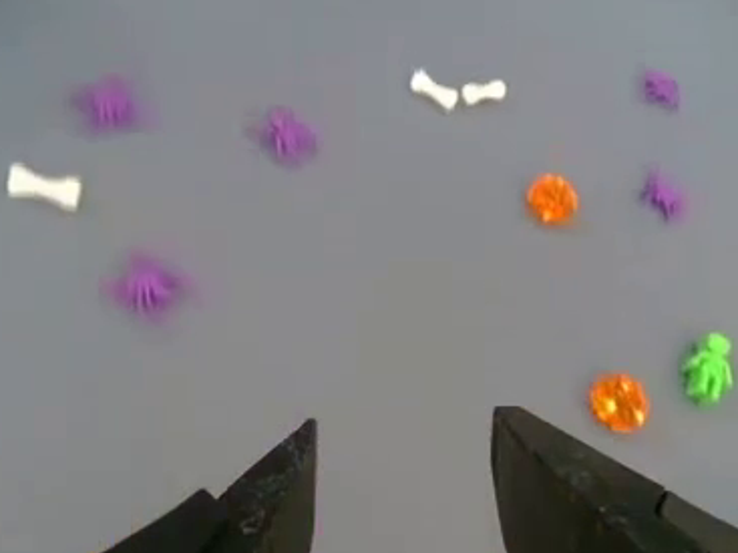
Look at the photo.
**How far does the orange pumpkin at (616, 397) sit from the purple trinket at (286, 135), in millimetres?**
179 millimetres

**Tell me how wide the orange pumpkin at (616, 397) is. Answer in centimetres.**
2.5 centimetres

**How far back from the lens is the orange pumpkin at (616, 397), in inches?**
10.6 inches

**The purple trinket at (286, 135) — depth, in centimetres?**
28.7 centimetres

